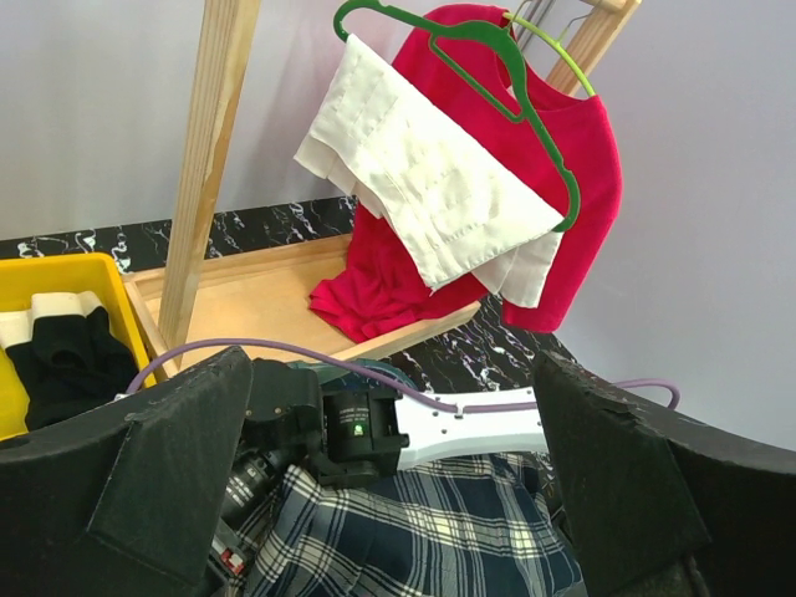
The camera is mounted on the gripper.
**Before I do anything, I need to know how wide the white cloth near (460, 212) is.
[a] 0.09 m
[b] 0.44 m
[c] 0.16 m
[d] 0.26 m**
[c]

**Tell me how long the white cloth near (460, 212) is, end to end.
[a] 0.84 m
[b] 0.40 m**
[b]

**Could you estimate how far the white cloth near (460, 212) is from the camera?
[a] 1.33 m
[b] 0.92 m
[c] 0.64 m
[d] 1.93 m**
[c]

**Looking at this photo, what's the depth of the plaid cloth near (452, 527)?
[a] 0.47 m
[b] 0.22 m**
[a]

